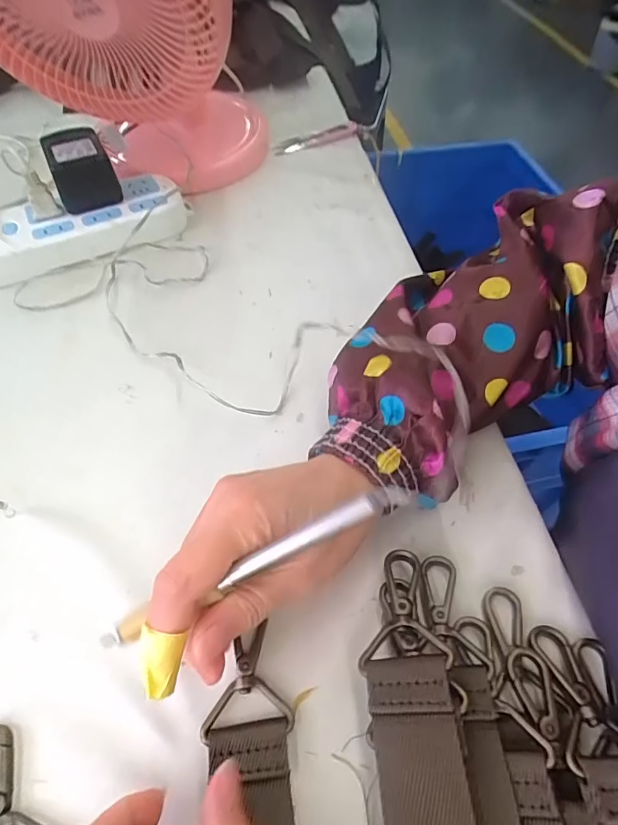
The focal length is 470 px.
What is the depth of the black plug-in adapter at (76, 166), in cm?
42.5
